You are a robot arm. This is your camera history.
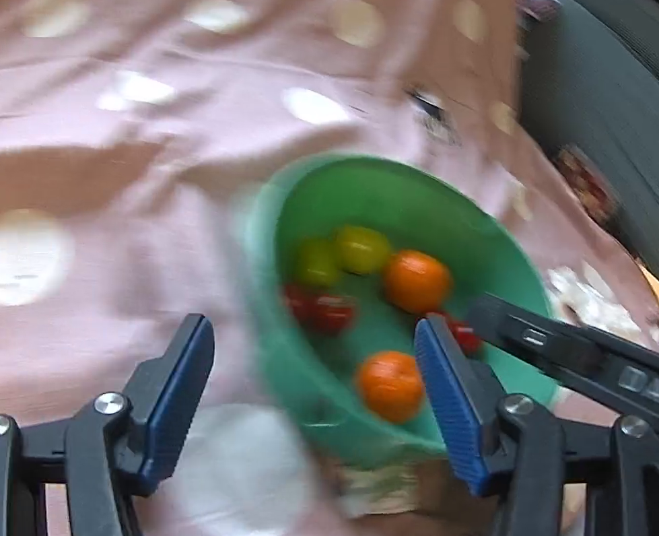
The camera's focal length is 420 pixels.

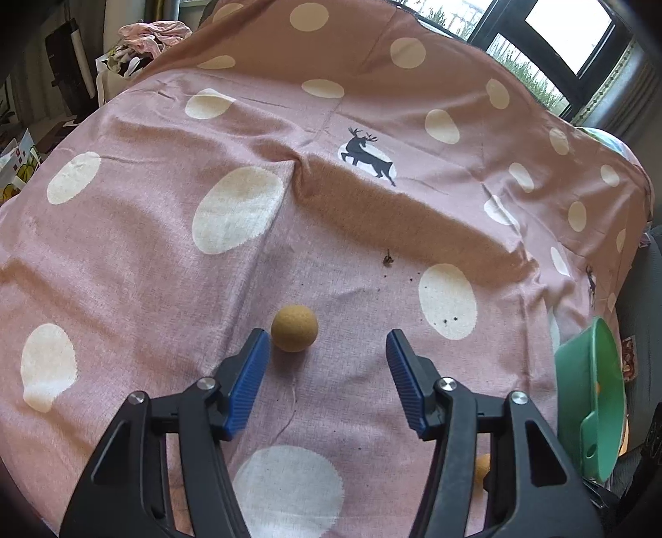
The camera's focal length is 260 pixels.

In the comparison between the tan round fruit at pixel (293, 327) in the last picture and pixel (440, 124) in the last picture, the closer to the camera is the tan round fruit at pixel (293, 327) in the last picture.
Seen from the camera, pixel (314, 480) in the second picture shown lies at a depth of 0.106 m.
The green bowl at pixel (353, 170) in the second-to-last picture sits 0.271 m from the camera.
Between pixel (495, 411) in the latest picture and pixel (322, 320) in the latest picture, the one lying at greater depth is pixel (322, 320) in the latest picture.
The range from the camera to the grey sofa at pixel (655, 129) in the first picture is 0.550 m.
